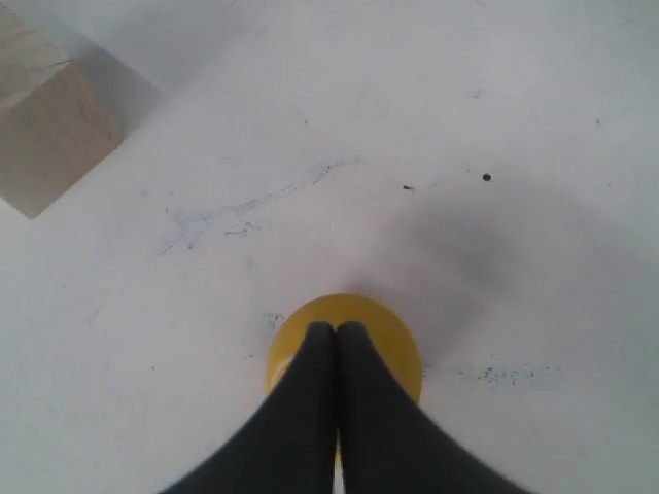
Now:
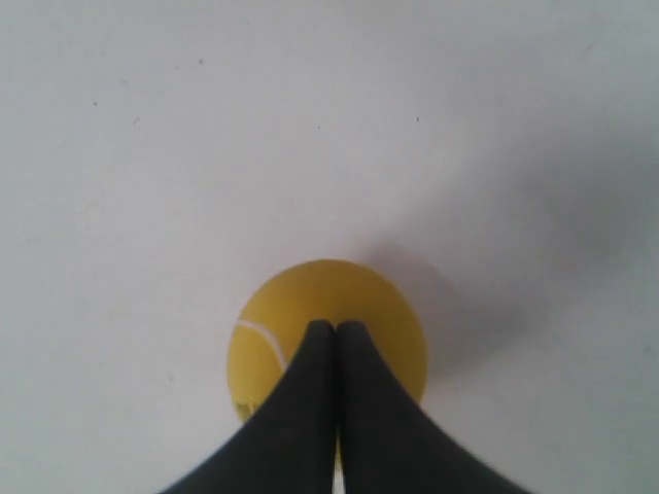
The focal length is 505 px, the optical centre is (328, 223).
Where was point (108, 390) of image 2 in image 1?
out of view
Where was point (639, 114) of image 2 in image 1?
[125, 377]
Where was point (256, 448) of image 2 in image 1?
on the gripper
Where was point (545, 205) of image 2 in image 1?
[51, 478]
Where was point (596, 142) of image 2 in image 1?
[92, 409]
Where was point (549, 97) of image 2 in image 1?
[55, 376]
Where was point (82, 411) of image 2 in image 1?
out of view
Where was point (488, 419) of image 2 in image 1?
out of view
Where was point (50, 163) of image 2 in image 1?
out of view
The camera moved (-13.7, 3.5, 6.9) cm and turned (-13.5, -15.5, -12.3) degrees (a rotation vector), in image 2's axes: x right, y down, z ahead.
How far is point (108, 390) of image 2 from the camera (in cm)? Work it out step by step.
Match in image 1: out of view, so can't triangulate
Depth by eye ≈ 18.6 cm
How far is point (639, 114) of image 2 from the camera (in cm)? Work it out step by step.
Match in image 1: (125, 377)
Lens distortion: small
With the camera's turn undone = (125, 377) rotated by (13.5, 15.5, 12.3) degrees = (262, 220)
Shift in x = 262 − 639 = -377 px
Pixels from centre = 262 − 328 = -66 px
Depth = (focal length × move right − pixels from centre × move ahead) / shift = (505 × (-13.7) − (-66) × 6.9) / (-377) = (-6918.5 − (-455.4)) / (-377) = -6463.1 / (-377) = 17.1 cm
